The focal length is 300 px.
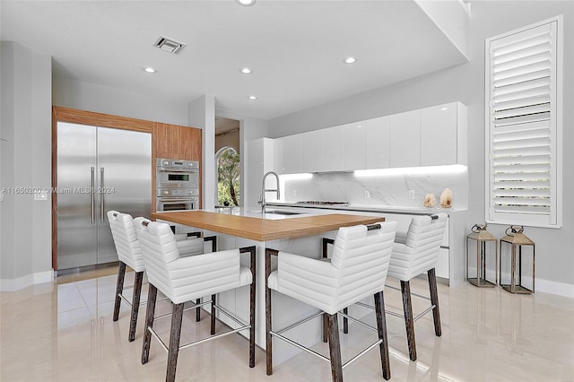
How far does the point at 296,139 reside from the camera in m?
5.44

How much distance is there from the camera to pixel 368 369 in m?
1.78

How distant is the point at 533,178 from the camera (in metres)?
3.14

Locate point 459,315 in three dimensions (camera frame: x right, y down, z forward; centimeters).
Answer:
(145, 104, 254)

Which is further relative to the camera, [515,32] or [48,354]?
[515,32]

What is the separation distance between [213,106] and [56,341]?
148 inches

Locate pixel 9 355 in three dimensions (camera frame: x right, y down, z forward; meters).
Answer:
(-1.76, 1.04, 1.91)

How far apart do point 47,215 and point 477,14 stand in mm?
5431

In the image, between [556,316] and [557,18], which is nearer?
[556,316]

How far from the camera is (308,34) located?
9.53 ft

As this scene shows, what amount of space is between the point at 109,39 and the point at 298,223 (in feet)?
8.99

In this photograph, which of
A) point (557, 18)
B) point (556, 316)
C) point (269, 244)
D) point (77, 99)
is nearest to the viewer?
point (269, 244)

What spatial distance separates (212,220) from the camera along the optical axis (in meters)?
2.12

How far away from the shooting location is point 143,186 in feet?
14.1

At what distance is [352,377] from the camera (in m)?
1.70

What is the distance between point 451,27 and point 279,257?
10.1ft

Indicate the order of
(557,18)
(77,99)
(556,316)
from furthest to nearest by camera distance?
(77,99)
(557,18)
(556,316)

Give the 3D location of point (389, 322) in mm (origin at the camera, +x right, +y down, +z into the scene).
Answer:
(815, 1043, 2400)

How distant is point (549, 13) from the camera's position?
3.05m

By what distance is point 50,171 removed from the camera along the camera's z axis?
137 inches

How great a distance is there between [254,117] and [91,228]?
3659 millimetres

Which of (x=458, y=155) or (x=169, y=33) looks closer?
(x=169, y=33)

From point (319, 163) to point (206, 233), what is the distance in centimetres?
284
